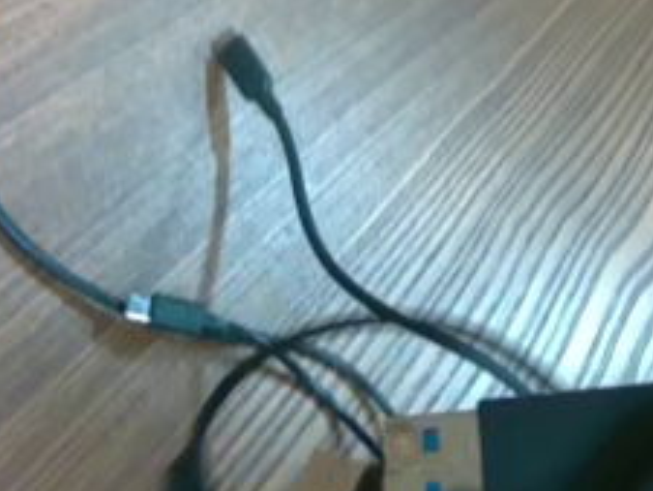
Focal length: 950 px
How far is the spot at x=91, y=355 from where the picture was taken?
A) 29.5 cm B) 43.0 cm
A
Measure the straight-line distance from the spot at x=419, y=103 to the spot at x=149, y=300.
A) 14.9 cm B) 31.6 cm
A
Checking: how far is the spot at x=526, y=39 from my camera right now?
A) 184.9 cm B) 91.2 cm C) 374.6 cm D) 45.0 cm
D
